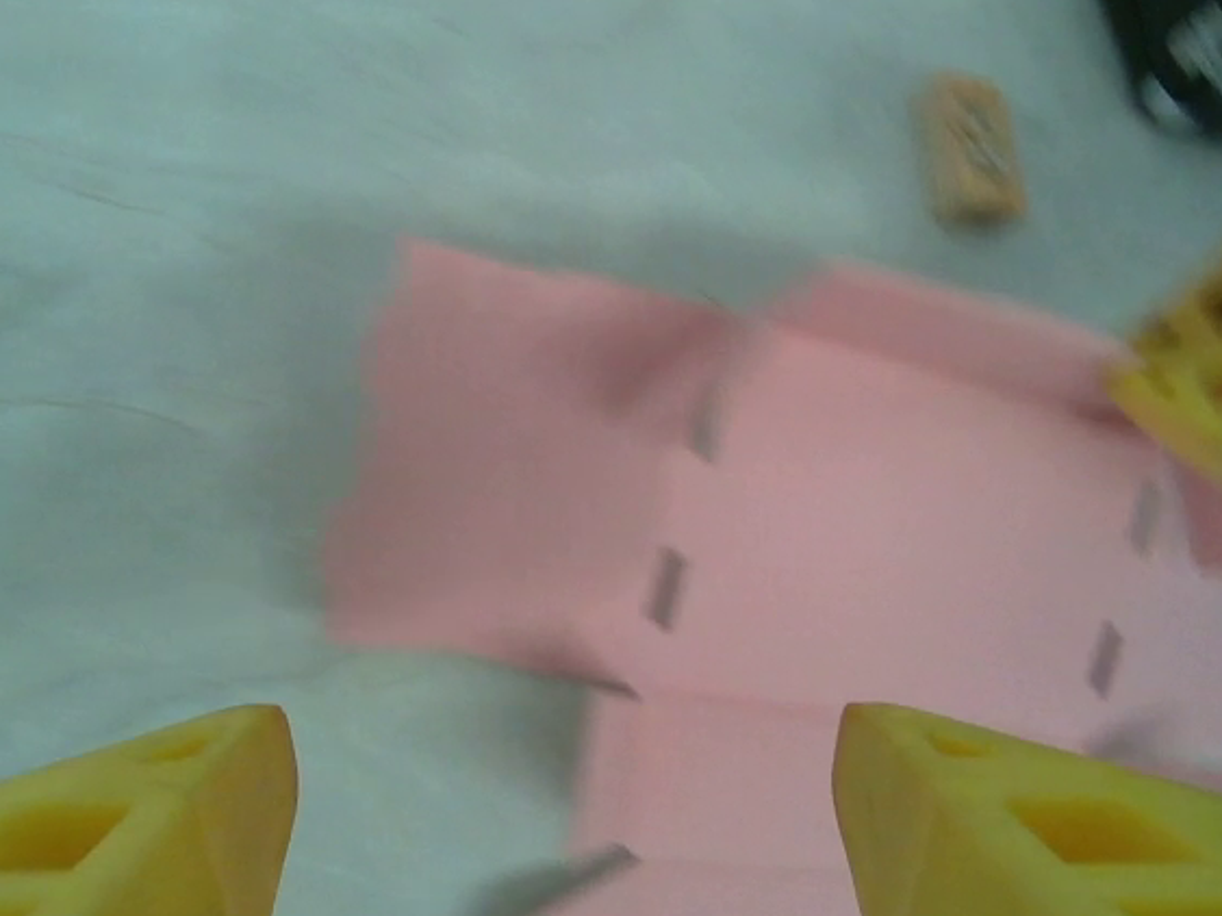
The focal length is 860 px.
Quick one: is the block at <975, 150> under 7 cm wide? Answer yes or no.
yes

